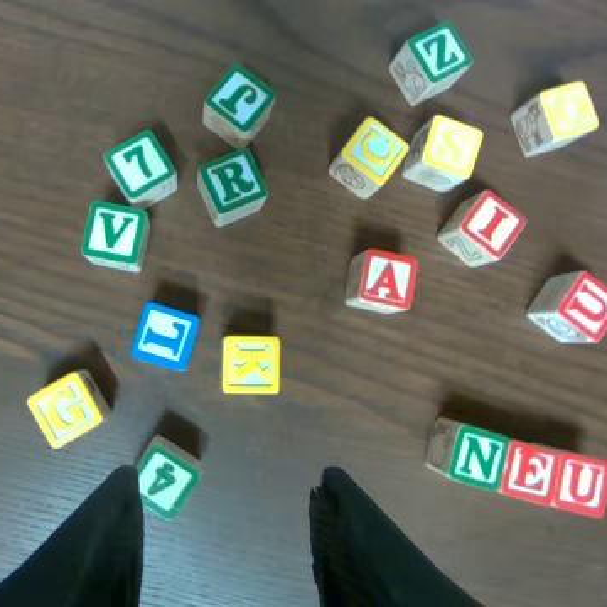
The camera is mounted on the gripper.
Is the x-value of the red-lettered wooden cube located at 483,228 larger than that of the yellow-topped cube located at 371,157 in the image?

yes

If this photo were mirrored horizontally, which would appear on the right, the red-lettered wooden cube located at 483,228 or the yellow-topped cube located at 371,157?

the yellow-topped cube

